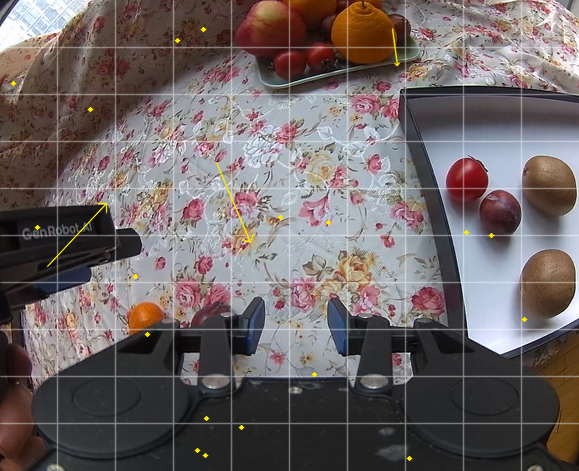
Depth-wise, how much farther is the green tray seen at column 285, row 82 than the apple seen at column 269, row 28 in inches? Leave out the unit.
1.8

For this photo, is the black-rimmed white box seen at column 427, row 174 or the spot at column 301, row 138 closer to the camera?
black-rimmed white box seen at column 427, row 174

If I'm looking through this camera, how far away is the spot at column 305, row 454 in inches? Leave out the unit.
1.4

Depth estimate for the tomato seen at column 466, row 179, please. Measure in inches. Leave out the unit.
6.6

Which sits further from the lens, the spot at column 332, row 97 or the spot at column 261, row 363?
spot at column 332, row 97

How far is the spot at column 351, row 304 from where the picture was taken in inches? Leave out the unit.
7.6

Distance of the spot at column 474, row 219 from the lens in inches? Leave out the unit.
7.2

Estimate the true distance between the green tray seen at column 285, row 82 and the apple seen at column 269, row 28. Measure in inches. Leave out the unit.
2.5

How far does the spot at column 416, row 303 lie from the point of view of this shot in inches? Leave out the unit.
7.2

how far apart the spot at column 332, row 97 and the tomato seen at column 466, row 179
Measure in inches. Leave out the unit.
5.9

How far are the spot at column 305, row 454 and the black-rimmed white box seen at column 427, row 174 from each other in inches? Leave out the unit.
7.2

